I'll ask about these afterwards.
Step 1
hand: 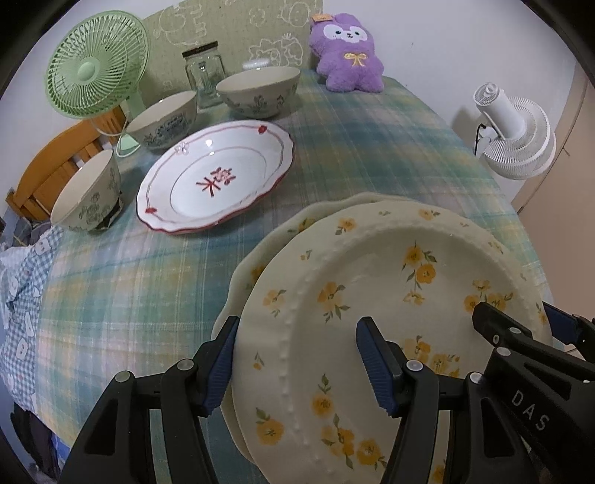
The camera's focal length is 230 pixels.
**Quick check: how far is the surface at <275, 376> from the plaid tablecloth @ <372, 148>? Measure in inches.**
Estimated: 10.4 inches.

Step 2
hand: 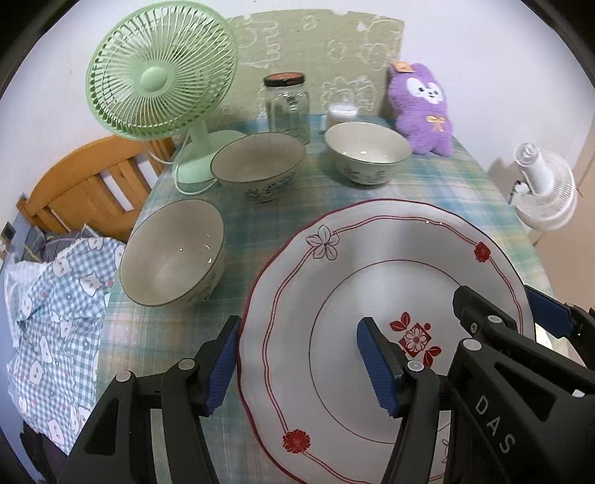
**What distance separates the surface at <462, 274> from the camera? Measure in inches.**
Maybe 4.8 inches.

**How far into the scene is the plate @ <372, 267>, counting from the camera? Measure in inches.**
The camera is 5.4 inches from the plate @ <372, 267>.

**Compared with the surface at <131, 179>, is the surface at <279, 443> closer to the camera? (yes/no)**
yes

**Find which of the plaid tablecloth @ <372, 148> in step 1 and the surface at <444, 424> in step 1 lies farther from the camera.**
Farther: the plaid tablecloth @ <372, 148> in step 1

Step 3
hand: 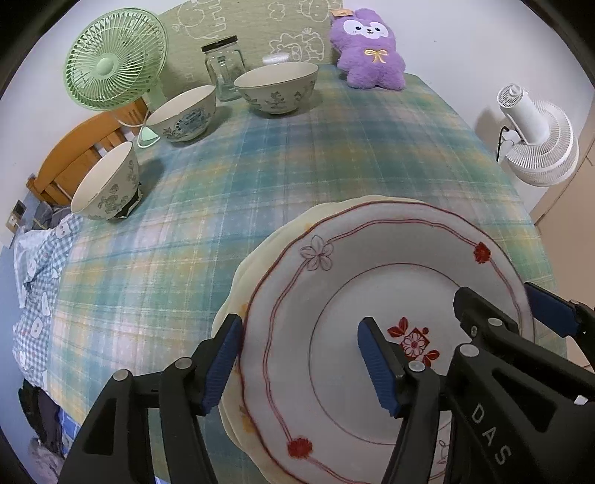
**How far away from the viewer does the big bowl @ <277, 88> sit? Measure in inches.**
The camera is 9.0 inches from the big bowl @ <277, 88>.

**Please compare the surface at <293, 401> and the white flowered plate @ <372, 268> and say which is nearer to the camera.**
The nearer one is the surface at <293, 401>.

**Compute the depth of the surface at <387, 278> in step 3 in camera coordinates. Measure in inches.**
Depth: 5.4 inches.

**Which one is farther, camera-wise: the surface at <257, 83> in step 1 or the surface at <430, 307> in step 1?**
It would be the surface at <257, 83> in step 1.

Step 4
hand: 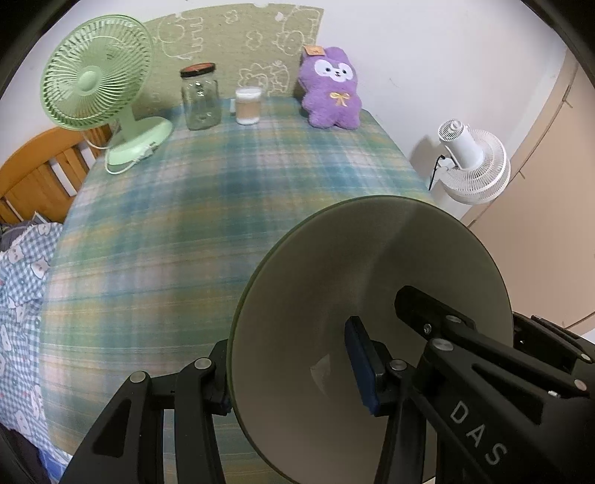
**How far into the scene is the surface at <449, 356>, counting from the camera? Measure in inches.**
Somewhere near 2.1 inches.

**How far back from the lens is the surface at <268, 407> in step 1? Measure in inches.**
3.3 inches from the camera.

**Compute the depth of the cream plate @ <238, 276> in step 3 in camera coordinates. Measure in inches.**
That's 5.5 inches.

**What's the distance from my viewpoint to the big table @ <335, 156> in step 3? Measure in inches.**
It's roughly 9.4 inches from the lens.

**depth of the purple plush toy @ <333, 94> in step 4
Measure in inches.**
15.1 inches from the camera.

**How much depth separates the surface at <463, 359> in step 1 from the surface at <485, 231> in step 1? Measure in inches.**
0.8 inches more distance.

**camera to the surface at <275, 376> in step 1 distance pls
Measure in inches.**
Close to 3.7 inches.

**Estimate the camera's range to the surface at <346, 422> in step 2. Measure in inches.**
3.9 inches or so.

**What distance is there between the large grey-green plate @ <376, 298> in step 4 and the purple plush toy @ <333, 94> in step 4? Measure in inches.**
About 17.7 inches.

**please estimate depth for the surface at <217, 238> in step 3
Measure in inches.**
Roughly 8.1 inches from the viewpoint.

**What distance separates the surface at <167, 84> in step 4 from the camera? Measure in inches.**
Maybe 14.3 inches.

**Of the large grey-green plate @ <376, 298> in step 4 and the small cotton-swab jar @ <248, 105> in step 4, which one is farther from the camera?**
The small cotton-swab jar is further.

